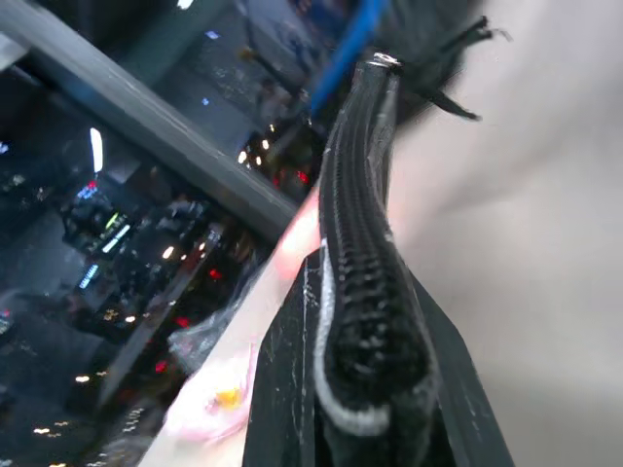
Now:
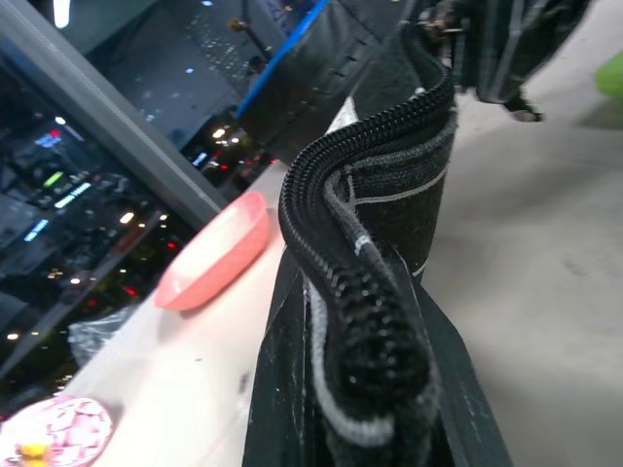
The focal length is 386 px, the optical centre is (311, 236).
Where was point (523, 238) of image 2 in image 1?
out of view
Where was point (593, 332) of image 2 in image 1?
out of view
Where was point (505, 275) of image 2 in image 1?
out of view
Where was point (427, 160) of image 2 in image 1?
moved
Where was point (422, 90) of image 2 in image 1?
on the gripper
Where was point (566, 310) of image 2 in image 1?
out of view
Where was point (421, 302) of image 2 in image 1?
on the gripper
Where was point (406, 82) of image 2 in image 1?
on the gripper
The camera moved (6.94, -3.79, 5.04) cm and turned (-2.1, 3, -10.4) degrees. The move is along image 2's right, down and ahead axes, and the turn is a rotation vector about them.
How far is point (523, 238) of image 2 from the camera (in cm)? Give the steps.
Match in image 1: out of view, so can't triangulate
Depth by eye ~ 15.3 cm
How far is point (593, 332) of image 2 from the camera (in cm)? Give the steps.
Match in image 1: out of view, so can't triangulate
Depth by eye ~ 10.9 cm
